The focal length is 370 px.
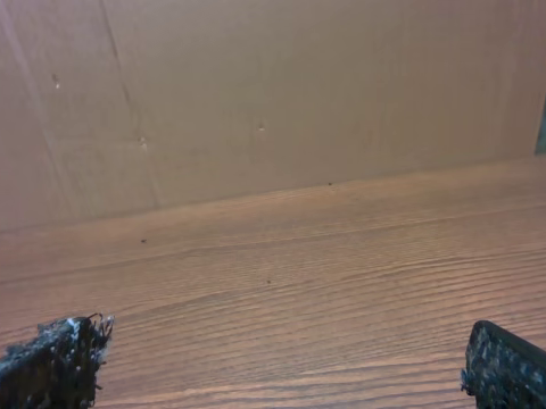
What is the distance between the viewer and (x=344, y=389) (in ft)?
0.926

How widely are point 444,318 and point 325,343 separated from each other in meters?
0.110

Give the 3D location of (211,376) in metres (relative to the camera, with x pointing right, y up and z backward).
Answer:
(-0.052, -0.145, -0.312)

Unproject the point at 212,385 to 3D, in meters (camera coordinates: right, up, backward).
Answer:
(-0.049, -0.148, -0.304)

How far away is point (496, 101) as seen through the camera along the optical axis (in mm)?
588

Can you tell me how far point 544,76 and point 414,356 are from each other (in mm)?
540

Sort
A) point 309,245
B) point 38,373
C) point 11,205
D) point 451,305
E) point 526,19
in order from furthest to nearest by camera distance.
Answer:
point 11,205
point 526,19
point 309,245
point 451,305
point 38,373

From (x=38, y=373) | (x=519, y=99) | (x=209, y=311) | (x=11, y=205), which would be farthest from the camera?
(x=11, y=205)

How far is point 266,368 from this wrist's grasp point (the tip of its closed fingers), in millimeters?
239

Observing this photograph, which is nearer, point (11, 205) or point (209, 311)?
point (209, 311)

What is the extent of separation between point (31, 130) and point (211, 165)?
282mm

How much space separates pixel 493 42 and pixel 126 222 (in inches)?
25.49

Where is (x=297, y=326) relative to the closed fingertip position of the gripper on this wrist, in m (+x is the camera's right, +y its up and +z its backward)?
(0.019, -0.081, -0.254)

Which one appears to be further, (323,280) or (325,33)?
(325,33)

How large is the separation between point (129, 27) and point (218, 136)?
200mm

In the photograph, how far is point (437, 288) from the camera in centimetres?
36.5

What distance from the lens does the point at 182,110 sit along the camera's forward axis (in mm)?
585

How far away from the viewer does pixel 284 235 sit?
1.651ft

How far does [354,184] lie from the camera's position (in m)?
0.618

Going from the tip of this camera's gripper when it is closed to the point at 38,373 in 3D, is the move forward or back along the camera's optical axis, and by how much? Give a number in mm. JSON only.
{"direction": "back", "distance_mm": 24}

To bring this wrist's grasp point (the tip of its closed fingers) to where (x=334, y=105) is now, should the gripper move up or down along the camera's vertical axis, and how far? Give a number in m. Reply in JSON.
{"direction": "up", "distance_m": 0.193}

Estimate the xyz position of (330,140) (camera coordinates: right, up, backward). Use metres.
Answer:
(0.096, 0.107, -0.609)

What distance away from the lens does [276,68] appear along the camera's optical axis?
56.3cm

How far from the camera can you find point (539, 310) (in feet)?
1.043

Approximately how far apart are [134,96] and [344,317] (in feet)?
1.483

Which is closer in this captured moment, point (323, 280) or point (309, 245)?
point (323, 280)

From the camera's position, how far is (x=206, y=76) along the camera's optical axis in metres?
0.566
